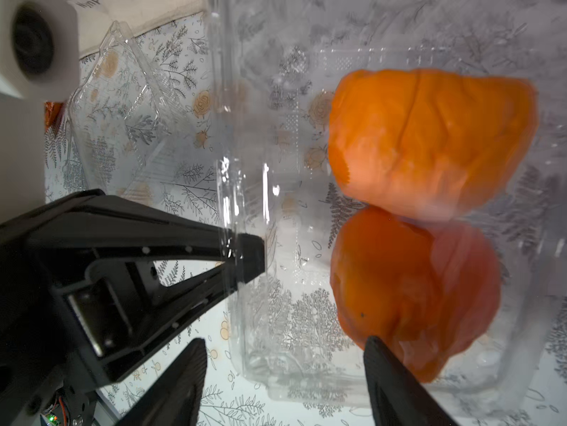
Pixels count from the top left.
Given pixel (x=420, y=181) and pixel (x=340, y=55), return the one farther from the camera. pixel (x=340, y=55)
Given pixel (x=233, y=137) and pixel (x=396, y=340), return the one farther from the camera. pixel (x=233, y=137)
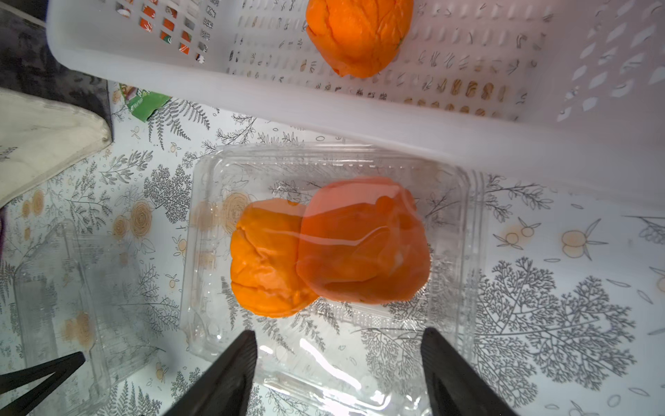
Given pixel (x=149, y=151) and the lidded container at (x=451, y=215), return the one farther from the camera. pixel (x=149, y=151)
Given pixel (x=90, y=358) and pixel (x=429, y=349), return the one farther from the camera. pixel (x=90, y=358)
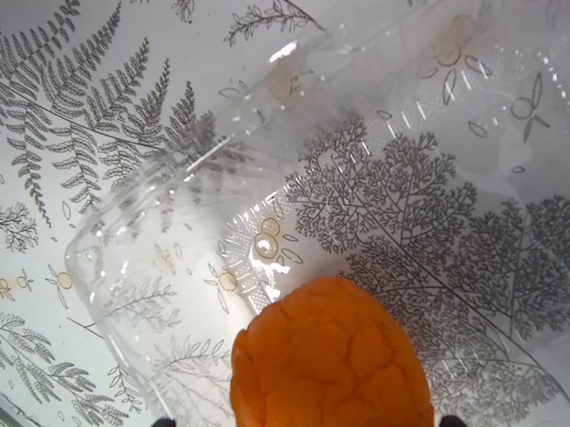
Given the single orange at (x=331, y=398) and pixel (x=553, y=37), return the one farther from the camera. pixel (x=553, y=37)
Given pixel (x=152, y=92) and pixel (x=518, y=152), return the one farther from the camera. pixel (x=152, y=92)
